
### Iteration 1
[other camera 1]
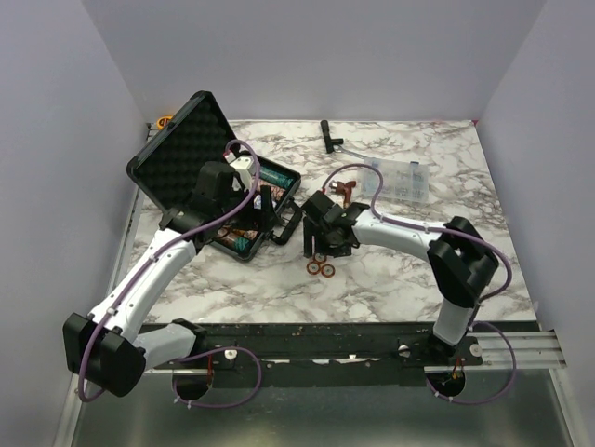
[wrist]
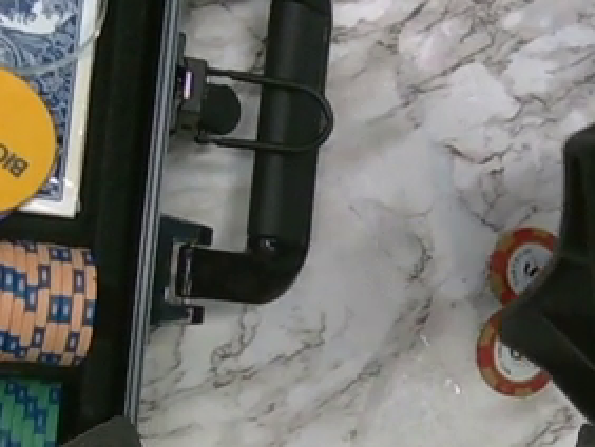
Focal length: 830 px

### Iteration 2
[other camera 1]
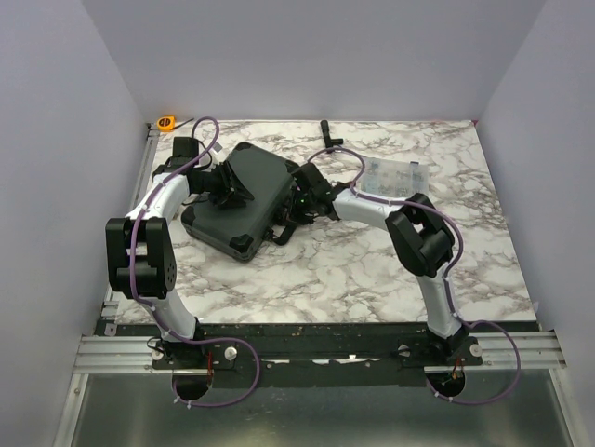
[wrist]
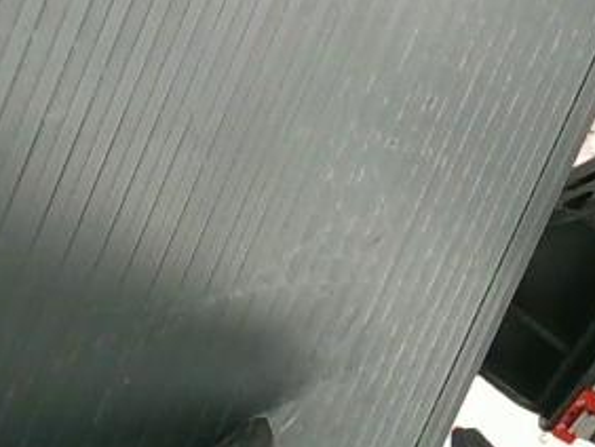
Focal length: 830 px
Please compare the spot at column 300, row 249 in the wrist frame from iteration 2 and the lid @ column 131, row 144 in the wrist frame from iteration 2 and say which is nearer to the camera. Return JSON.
{"answer": "lid @ column 131, row 144 in the wrist frame from iteration 2"}
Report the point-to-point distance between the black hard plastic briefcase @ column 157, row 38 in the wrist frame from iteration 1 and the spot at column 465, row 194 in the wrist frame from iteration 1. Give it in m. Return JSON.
{"answer_m": 0.144}
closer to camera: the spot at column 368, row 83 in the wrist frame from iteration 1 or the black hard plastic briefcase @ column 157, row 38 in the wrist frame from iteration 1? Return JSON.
{"answer": "black hard plastic briefcase @ column 157, row 38 in the wrist frame from iteration 1"}
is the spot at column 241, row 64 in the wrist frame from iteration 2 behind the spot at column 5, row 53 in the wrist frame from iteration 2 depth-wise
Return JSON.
{"answer": true}
